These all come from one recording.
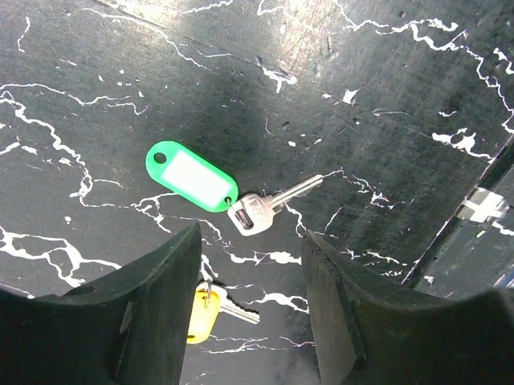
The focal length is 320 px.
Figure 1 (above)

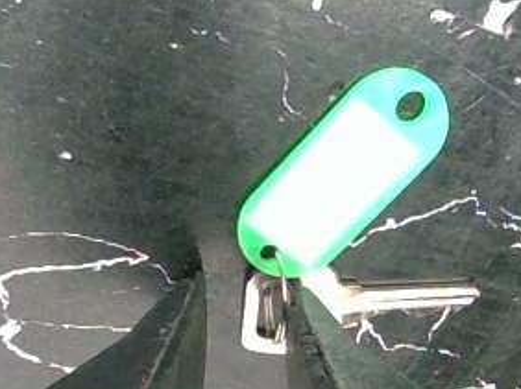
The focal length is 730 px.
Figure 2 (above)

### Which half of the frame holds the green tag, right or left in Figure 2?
right

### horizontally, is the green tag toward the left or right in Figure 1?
left

